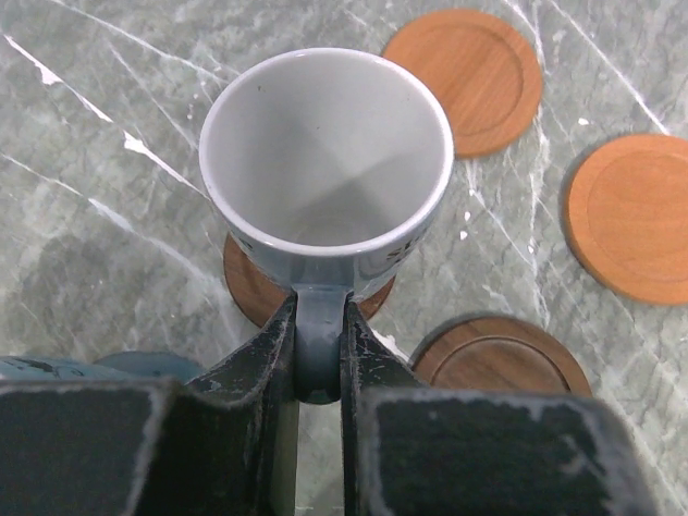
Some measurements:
Question: From where this photo was taken, how far away is the spot at x=433, y=35 (centimeters)?
Answer: roughly 24.1 cm

Question: Compare the depth of the spot at x=12, y=279 and the spot at x=385, y=212; which is closer to the camera?
Answer: the spot at x=385, y=212

Question: what is distance of the spot at x=563, y=243 to the camera
(Unit: centimeters)
Answer: roughly 22.0 cm

Question: How much distance separates the camera from the spot at x=152, y=54 (centimeters)?
Answer: roughly 25.4 cm

Question: What distance separates the spot at x=440, y=262 from the camera (centimeters)?
Answer: roughly 22.2 cm

Question: Camera-to-spot at x=617, y=342 range (centimeters)?
Answer: roughly 21.0 cm

